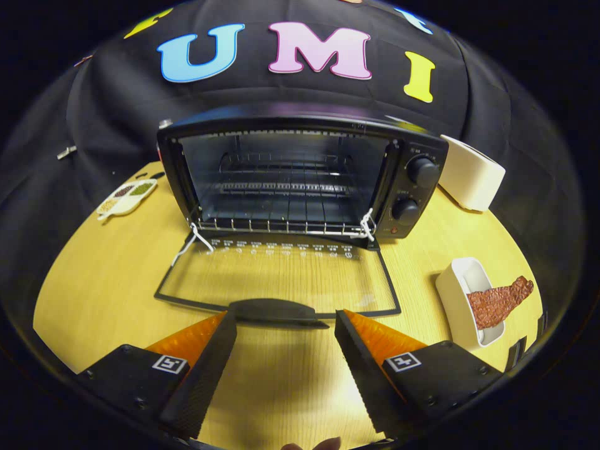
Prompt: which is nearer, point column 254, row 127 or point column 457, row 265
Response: point column 254, row 127

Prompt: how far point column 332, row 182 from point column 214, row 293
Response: 26.7 cm

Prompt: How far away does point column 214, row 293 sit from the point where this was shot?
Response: 22.6 cm

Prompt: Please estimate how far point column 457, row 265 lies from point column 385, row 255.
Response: 11.2 cm

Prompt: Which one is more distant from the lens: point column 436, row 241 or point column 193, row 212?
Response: point column 436, row 241

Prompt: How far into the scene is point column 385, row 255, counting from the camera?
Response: 28.4 cm

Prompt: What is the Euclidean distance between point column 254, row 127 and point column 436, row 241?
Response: 34.8 cm

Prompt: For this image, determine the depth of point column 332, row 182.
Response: 33.9 cm

